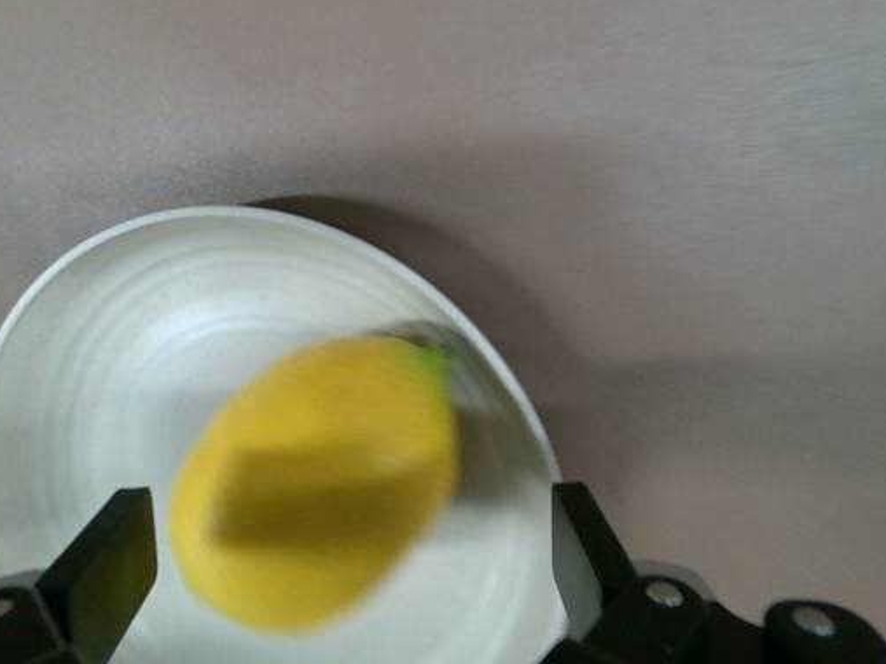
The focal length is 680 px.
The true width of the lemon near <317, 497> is 55 millimeters.
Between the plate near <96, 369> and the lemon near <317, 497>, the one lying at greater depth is the plate.
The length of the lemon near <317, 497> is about 81 millimeters.
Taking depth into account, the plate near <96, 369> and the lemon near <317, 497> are 100 millimeters apart.
